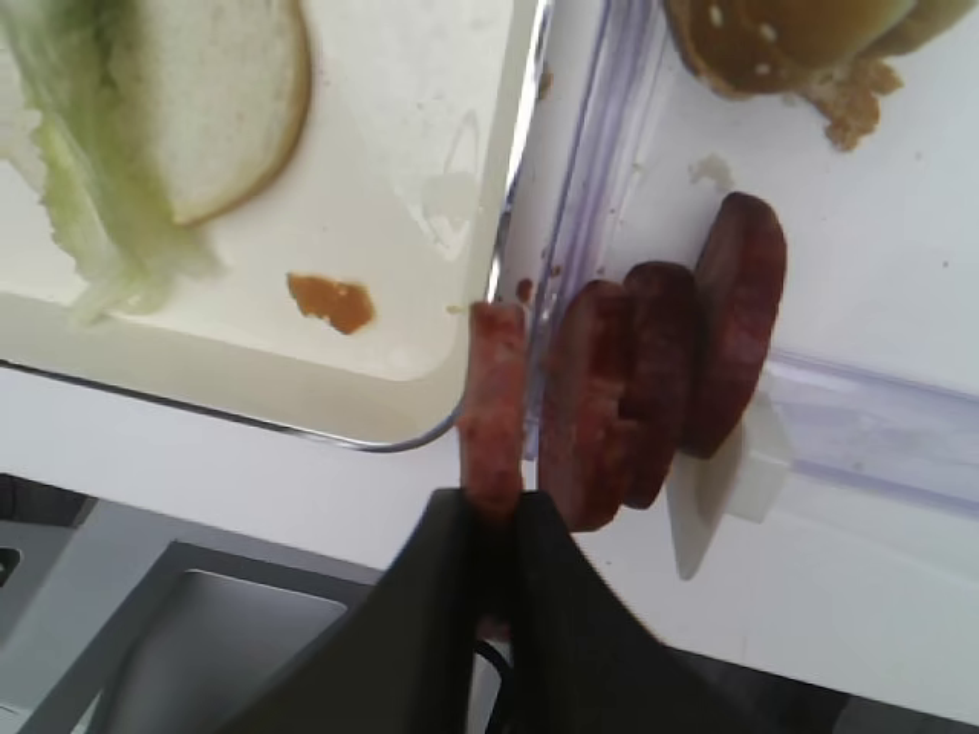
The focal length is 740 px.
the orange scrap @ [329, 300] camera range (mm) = 212
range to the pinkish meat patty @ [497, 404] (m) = 0.116
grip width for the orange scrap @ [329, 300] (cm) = 1.2
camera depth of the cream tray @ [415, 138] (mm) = 192
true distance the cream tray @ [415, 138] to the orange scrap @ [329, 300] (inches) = 2.1
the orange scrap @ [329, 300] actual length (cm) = 2.5
